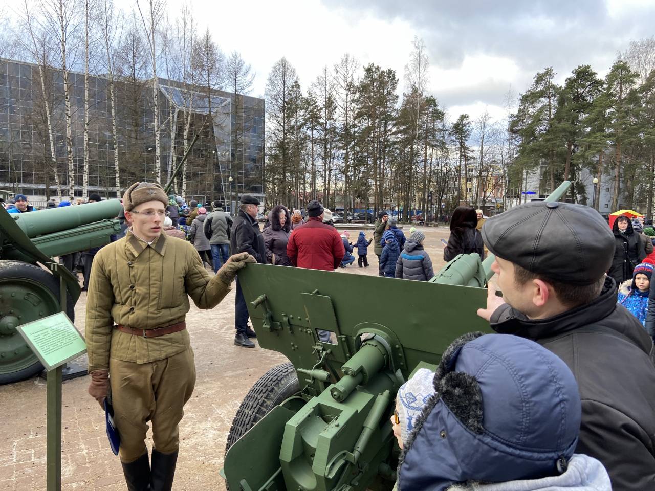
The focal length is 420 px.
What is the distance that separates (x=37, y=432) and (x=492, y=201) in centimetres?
6164

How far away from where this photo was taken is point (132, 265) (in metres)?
2.13

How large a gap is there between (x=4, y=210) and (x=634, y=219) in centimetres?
1092

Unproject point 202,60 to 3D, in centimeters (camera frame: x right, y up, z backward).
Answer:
(-757, 1119, -2517)

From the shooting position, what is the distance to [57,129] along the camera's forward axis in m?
27.1

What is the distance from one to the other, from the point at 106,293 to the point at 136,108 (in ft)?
90.5

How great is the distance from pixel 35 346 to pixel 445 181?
153ft

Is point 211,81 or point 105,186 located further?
point 105,186

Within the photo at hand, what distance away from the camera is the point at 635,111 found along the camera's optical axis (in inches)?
977

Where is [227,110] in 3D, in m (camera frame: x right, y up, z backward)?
(-8.44, 11.42, -35.12)

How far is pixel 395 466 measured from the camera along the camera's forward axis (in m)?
2.02

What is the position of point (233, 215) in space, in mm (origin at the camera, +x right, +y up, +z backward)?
(-6899, 2188, -30422)

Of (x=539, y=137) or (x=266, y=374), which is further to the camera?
(x=539, y=137)

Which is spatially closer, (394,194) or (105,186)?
(105,186)

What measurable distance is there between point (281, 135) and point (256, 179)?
14.6 ft

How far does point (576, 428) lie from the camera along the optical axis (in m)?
0.68

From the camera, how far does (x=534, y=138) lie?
30.5 m

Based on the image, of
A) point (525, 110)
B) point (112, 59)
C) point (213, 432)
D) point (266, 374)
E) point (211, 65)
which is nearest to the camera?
point (266, 374)

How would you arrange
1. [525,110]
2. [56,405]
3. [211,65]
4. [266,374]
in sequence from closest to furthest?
[56,405]
[266,374]
[211,65]
[525,110]

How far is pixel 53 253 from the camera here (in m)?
4.74

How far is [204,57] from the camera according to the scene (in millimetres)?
25250

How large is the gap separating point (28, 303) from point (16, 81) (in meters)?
36.1

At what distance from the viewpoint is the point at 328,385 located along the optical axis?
2.26 meters
